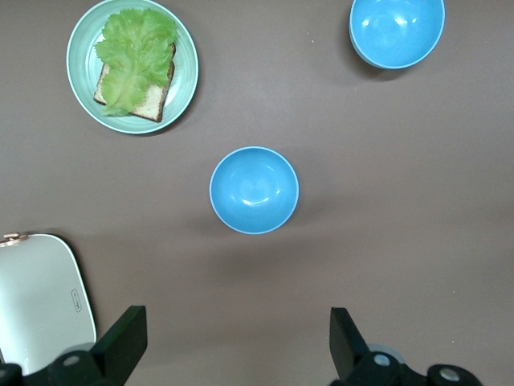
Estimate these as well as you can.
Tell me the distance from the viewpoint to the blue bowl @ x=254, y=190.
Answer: Around 505 mm
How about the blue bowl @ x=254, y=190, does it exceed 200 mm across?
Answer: No
